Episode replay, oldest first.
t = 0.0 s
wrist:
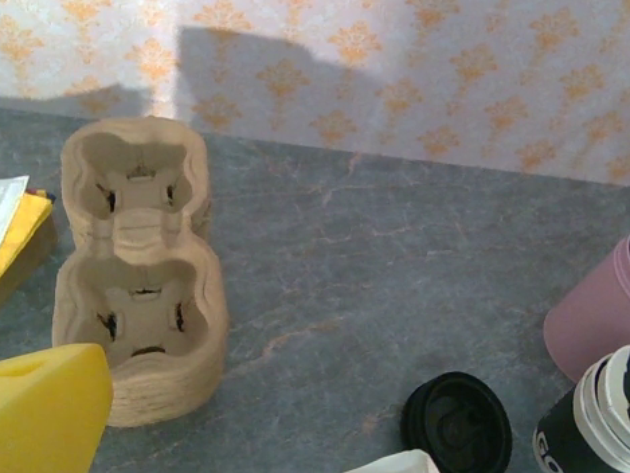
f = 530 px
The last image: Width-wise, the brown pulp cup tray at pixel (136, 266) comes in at 10.3 cm.
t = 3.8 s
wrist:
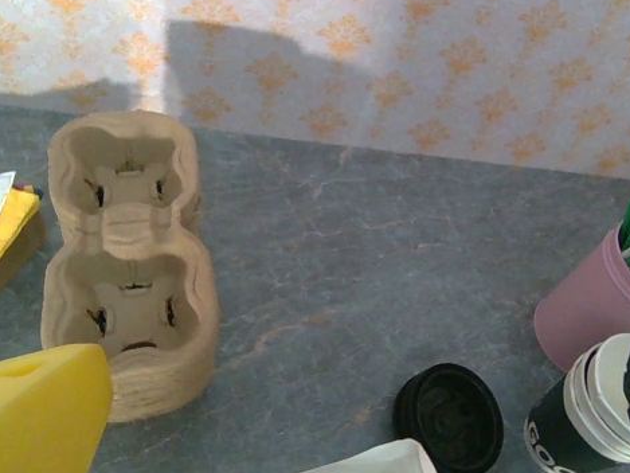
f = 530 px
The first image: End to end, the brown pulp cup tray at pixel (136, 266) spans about 23.6 cm.
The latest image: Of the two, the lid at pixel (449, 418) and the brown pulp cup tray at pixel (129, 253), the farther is the lid.
